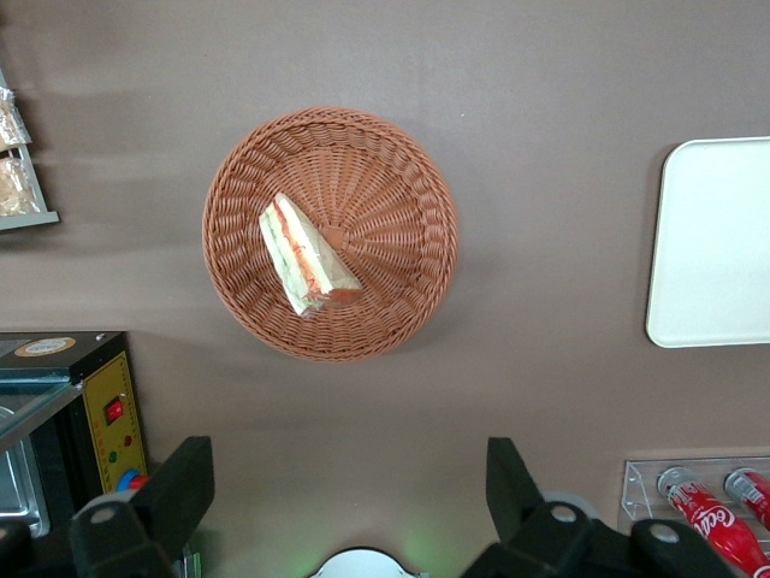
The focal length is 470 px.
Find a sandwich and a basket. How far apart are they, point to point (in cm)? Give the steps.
Sandwich: pixel (317, 279), depth: about 47.9 cm
Basket: pixel (356, 175), depth: about 55.2 cm
Offset across the image: about 13.1 cm
Depth offset = 55.2 - 47.9 = 7.3 cm
Distance = sqrt(offset across the image^2 + depth offset^2) = sqrt(13.1^2 + 7.3^2) = 15.0 cm
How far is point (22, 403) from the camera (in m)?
0.502
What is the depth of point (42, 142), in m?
0.555
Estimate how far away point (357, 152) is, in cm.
54.6
